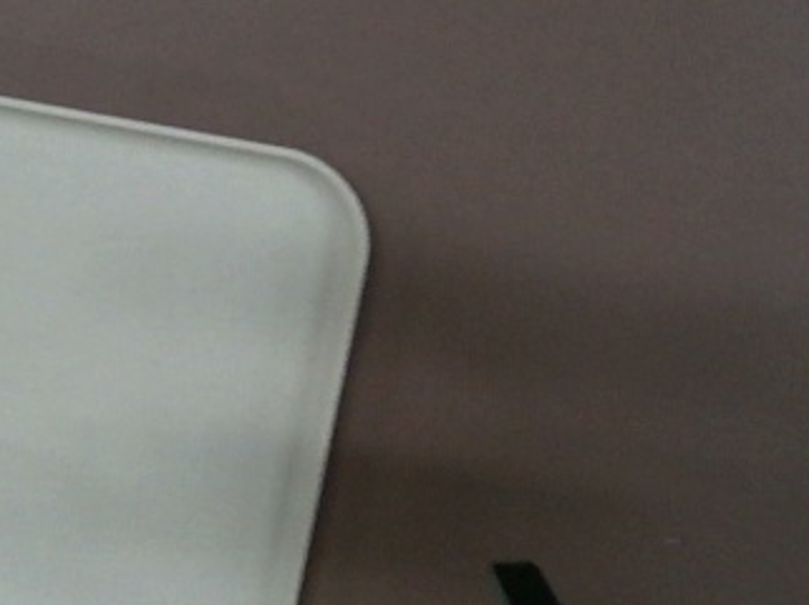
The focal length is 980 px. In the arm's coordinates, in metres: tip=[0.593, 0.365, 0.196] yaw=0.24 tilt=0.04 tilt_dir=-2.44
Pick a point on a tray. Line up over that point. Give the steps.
Tray: at (81, 318)
Going straight down, the gripper lands at: (264, 301)
Offset right in the picture ≈ -0.068 m
Offset up in the picture ≈ -0.006 m
Picture right, in the arm's axes = (cos(yaw), sin(yaw)) = (cos(0.24), sin(0.24)) = (0.971, 0.238)
Picture up, in the arm's axes = (-sin(yaw), cos(yaw)) = (-0.238, 0.971)
Move = offset right · picture right + offset up · picture up = -0.068 · (0.971, 0.238) + (-0.006) · (-0.238, 0.971) = (-0.065, -0.022) m
Goal = tip + move = (0.593, 0.365) + (-0.065, -0.022) = (0.528, 0.343) m
Distance to move = √((-0.065)² + (-0.022)²) = 0.069 m
Lined up before moving (within 0.02 m)? 0.069 ≥ 0.02, so no
